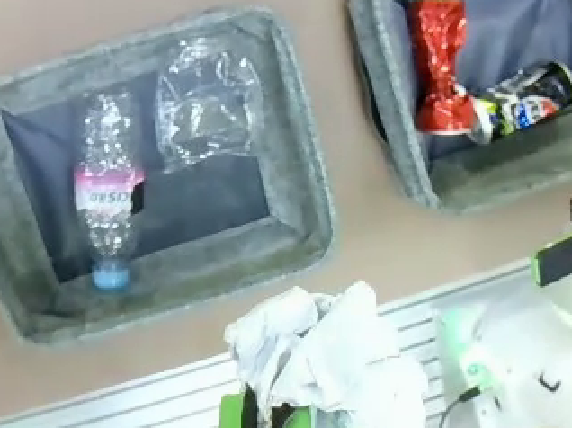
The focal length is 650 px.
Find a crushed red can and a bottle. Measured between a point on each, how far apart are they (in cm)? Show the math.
Crushed red can: at (439, 27), depth ≈ 52.0 cm
Bottle: at (107, 175), depth ≈ 52.0 cm
Gap across the image ≈ 31.1 cm
Depth gap = 52.0 − 52.0 = 0.0 cm
Total distance = √(gap across the image² + depth gap²) = √(31.1² + 0.0²) = 31.1 cm
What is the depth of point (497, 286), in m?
0.817
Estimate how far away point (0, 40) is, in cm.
52.1
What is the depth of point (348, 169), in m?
0.599
